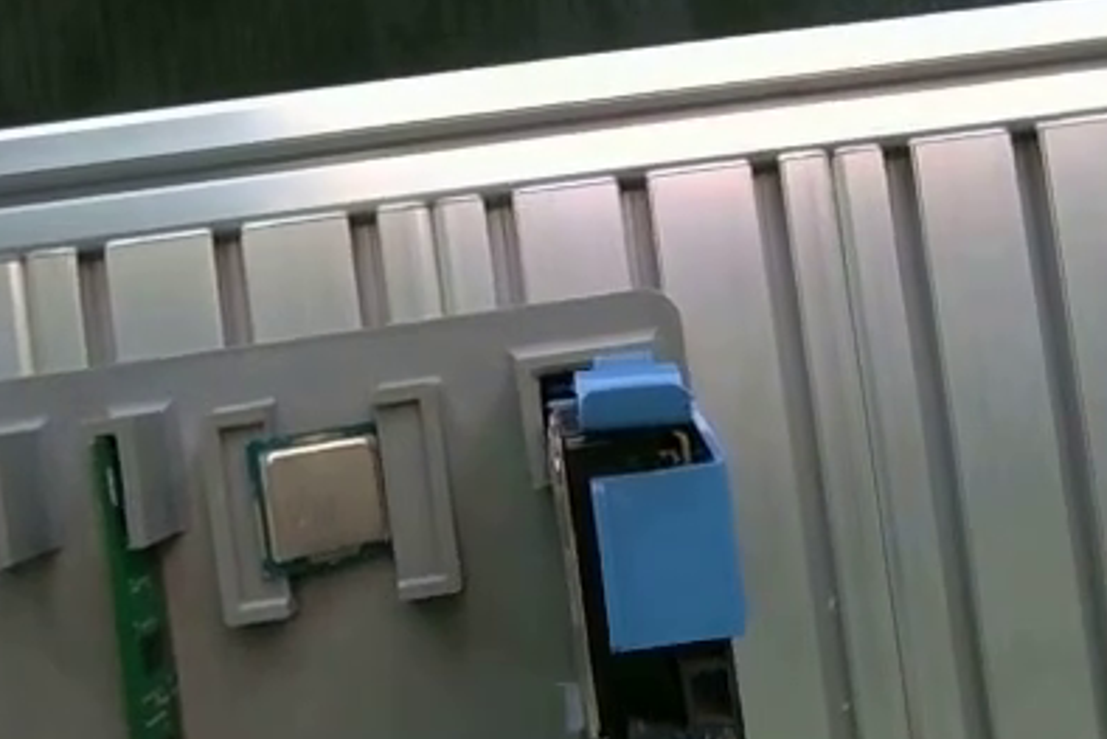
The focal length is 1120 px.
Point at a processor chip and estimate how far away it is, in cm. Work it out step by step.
Location: (318, 490)
Opposite edges: (312, 437), (329, 560)
Size in pixels = sqrt((329 - 312)^2 + (560 - 437)^2) = 124 px
Real size: about 3.4 cm
Depth = focal length * real size / size in pixels = 1120 * 3.4 / 124 = 30.7 cm
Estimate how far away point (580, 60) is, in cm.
32.7
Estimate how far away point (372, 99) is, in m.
0.324
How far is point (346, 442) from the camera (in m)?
0.306
